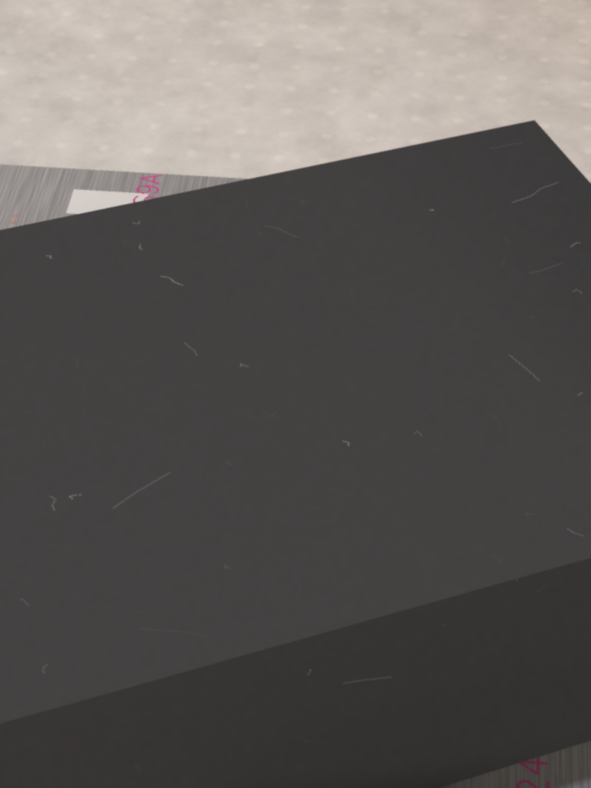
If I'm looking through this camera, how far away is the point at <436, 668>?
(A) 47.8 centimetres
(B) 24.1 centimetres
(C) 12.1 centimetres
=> A
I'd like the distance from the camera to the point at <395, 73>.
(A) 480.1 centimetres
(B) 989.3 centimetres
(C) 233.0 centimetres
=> C
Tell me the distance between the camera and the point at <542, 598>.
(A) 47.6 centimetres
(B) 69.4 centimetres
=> A
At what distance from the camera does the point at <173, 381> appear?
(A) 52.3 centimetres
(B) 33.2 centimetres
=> A
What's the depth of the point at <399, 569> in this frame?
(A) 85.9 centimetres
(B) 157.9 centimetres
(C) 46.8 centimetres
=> C
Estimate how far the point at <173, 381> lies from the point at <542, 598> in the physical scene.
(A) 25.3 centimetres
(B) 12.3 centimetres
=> B
